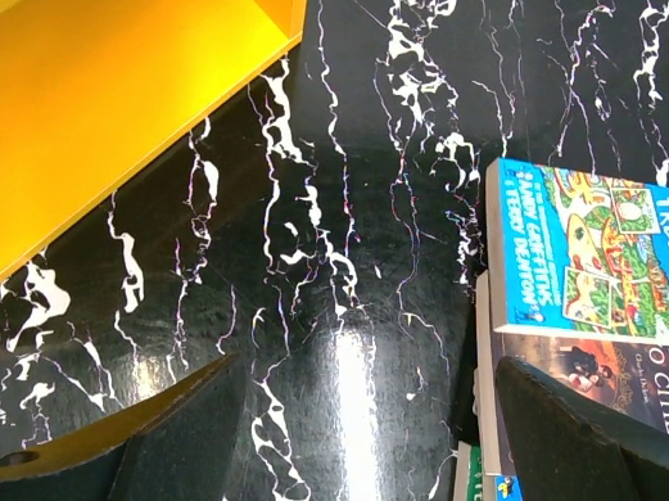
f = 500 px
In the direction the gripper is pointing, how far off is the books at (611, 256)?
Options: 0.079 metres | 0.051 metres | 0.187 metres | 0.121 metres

0.187 metres

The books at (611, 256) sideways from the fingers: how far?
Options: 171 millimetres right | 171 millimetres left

171 millimetres right

